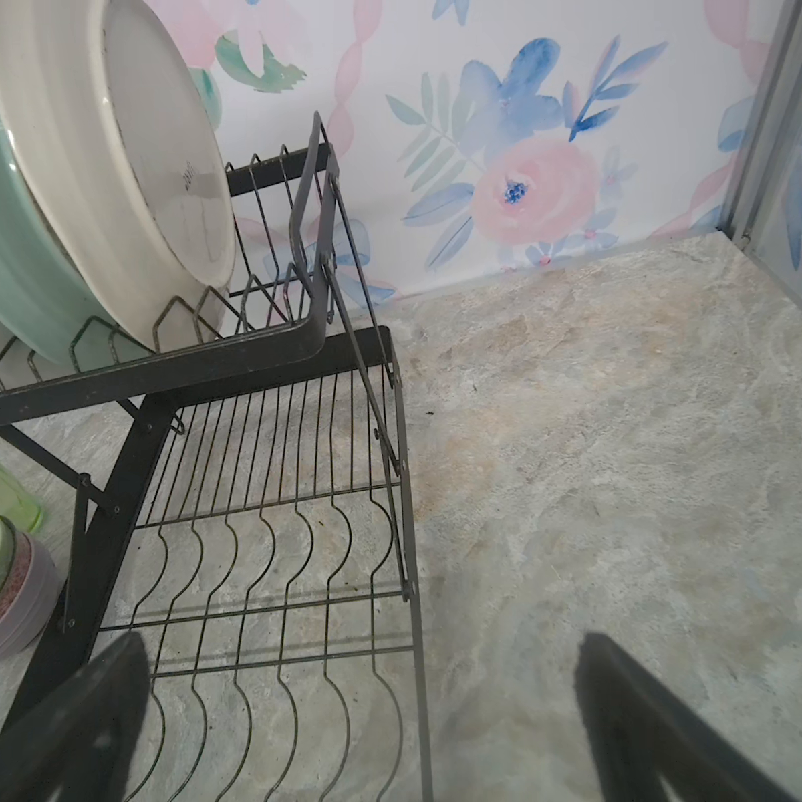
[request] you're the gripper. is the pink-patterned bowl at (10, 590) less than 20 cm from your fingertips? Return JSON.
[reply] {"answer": false}
